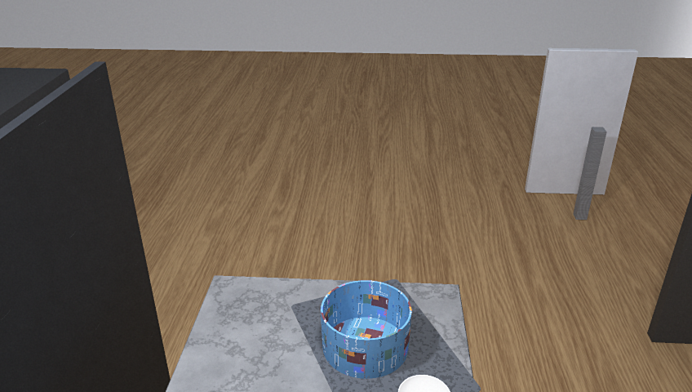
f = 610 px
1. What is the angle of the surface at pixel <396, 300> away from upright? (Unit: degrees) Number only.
0
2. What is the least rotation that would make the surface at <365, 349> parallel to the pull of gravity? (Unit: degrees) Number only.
0
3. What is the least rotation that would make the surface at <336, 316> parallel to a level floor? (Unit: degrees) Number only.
89
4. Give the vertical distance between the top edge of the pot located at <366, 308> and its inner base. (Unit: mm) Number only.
90
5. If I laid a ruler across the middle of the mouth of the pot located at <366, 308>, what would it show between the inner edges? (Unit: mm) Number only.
162
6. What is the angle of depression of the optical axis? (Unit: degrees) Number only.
30
